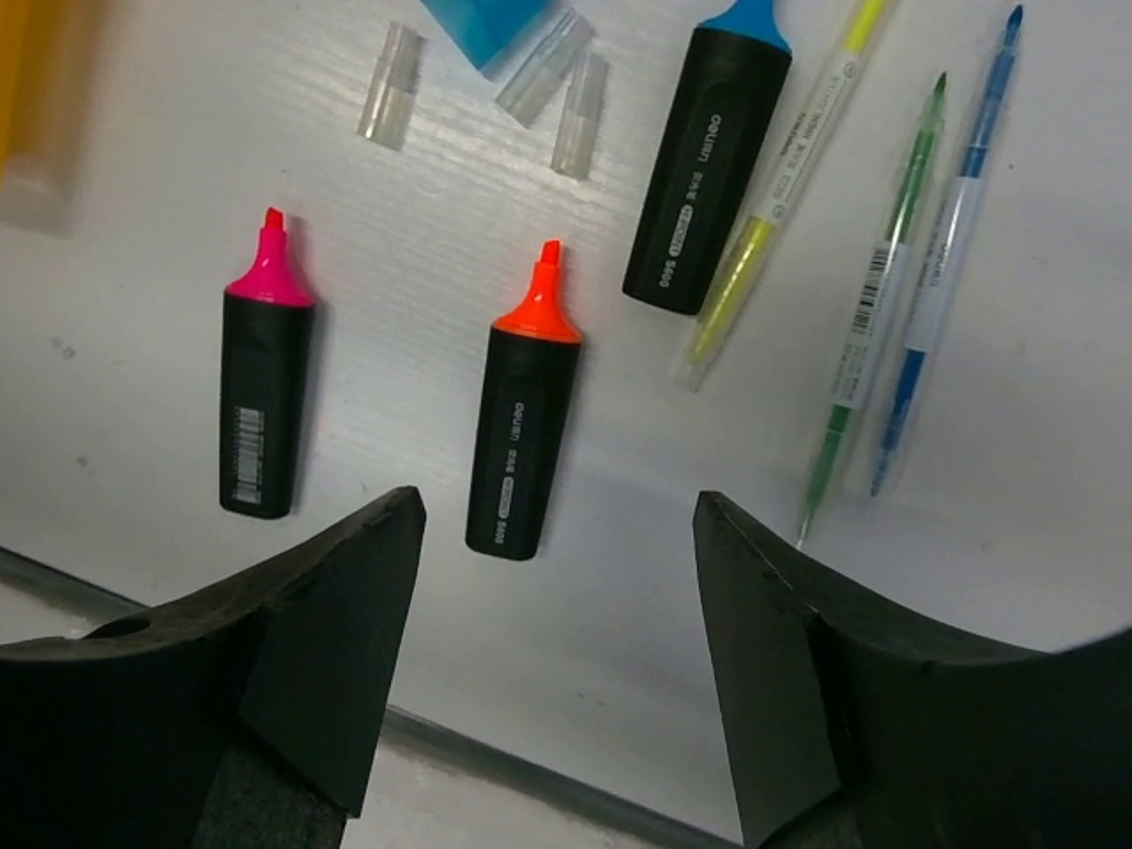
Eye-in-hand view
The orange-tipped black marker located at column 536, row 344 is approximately 3 cm in width.
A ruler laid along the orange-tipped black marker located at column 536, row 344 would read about 10 cm.
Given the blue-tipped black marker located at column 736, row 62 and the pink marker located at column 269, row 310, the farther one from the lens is the pink marker.
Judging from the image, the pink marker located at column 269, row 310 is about 10 cm long.
